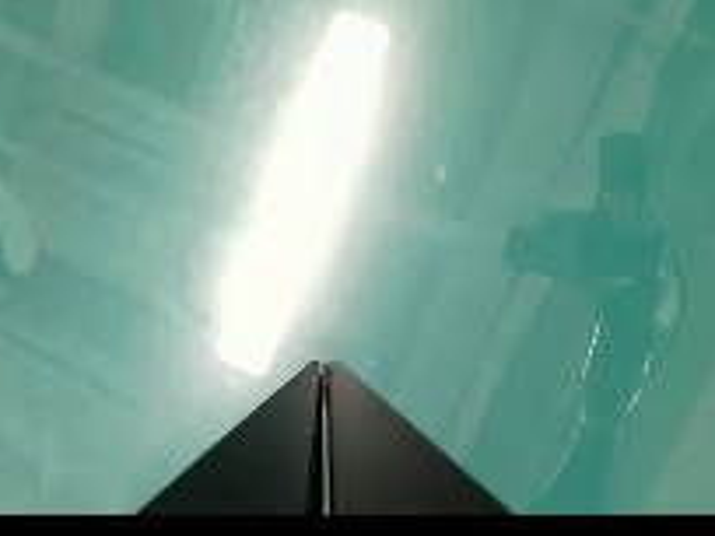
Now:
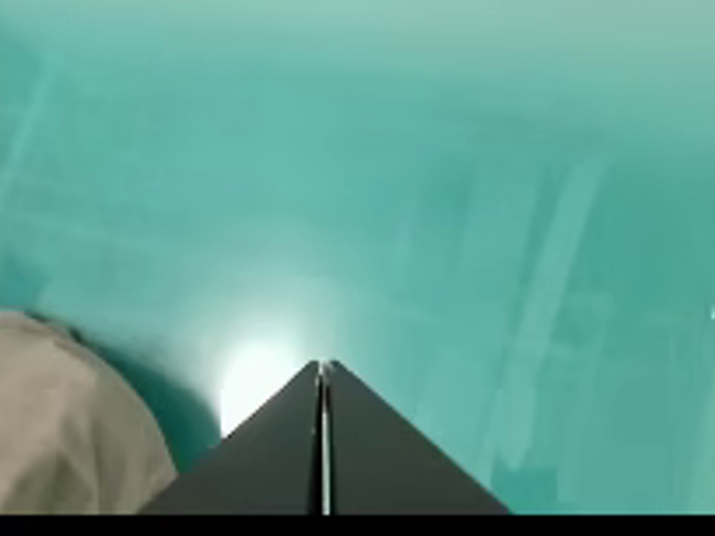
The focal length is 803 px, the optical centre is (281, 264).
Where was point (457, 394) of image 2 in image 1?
[618, 178]
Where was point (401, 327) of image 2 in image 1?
[554, 79]
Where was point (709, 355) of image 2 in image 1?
out of view
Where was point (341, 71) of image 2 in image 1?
out of view
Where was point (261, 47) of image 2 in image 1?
out of view
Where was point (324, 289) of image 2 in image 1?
[448, 13]
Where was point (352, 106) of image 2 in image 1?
out of view
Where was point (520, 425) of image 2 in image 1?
[701, 230]
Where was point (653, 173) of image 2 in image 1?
out of view
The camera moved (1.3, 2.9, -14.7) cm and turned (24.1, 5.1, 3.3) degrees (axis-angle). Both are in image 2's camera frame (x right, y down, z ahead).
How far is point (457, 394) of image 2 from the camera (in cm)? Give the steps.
Match in image 1: (618, 178)
Lens distortion: small
Without the rotation = (618, 178) rotated by (-24.1, -5.1, -3.3) degrees = (552, 504)
Parallax in y = 504 - 394 = 110 px
Pixels from centre = 504 - 264 = 240 px
Depth = (focal length * move down - pixels from centre * move ahead) / parallax = (803 * 2.9 - 240 * (-14.7)) / 110 = (2328.7 - (-3528)) / 110 = 5856.7 / 110 = 53.2 cm
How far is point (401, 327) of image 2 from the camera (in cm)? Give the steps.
Match in image 1: (554, 79)
Lens distortion: small
Without the rotation = (554, 79) rotated by (-24.1, -5.1, -3.3) degrees = (472, 409)
Parallax in y = 409 - 327 = 82 px
Pixels from centre = 409 - 264 = 145 px
Depth = (focal length * move down - pixels from centre * move ahead) / parallax = (803 * 2.9 - 145 * (-14.7)) / 82 = (2328.7 - (-2131.5)) / 82 = 4460.2 / 82 = 54.4 cm
